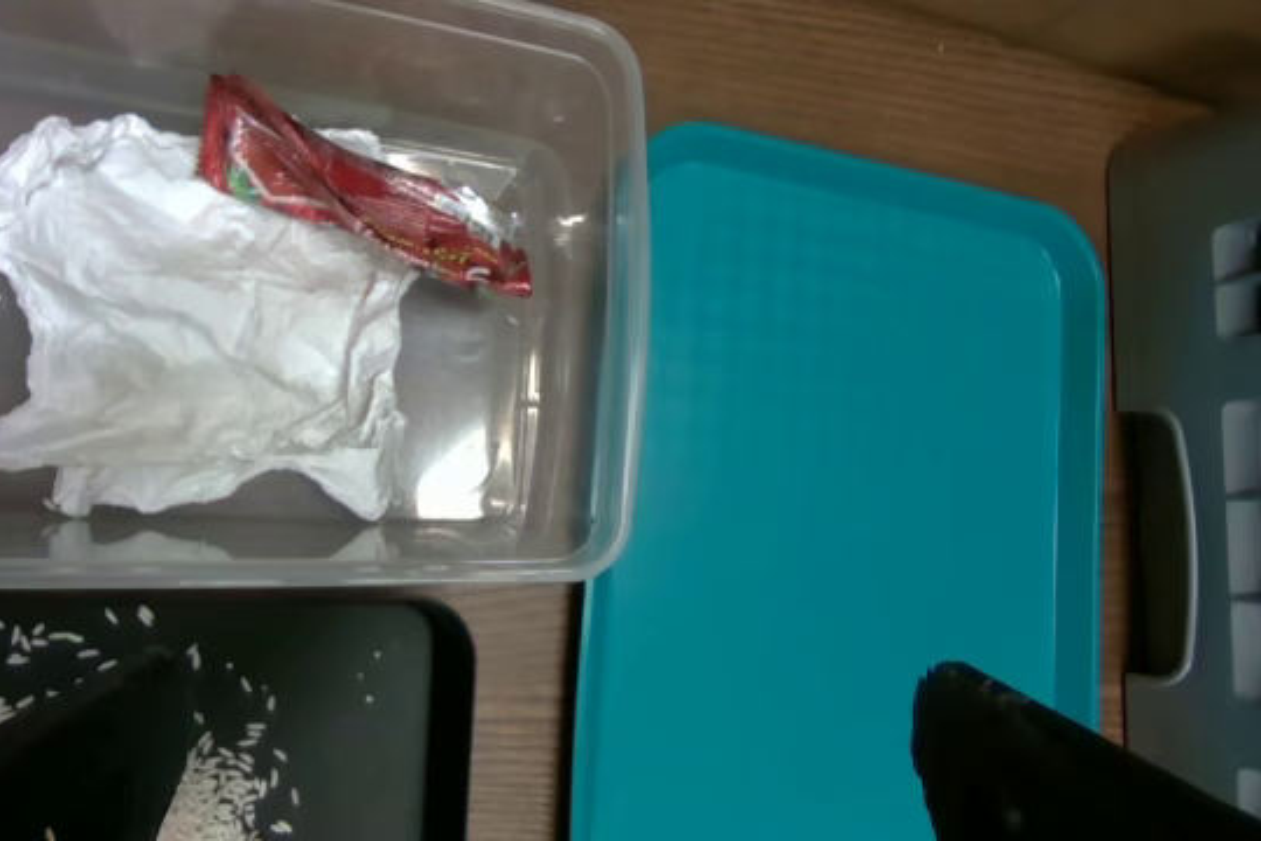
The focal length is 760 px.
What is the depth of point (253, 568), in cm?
23.9
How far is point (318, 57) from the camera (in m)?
0.29
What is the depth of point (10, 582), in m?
0.23
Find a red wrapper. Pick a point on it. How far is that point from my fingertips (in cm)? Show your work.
Where the fingertips would meet: pixel (548, 692), depth ≈ 9.5 cm
Red wrapper: pixel (269, 162), depth ≈ 28.2 cm
Ahead = object depth − fingertip depth = 28.2 − 9.5 = 18.7 cm
Right of the fingertips ≈ -10.6 cm
Down from the fingertips ≈ -13.1 cm
Total distance = √(ahead² + right² + down²) = √(18.7² + (-10.6)² + (-13.1)²) = 25.2 cm
